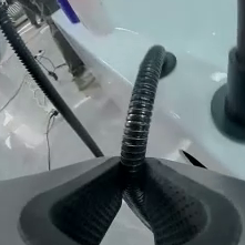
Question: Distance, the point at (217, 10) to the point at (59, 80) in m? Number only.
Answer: 1.297

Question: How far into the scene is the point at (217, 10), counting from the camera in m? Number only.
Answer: 0.595

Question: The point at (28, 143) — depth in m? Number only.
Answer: 1.176

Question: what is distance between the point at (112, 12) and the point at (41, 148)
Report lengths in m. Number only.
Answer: 0.941

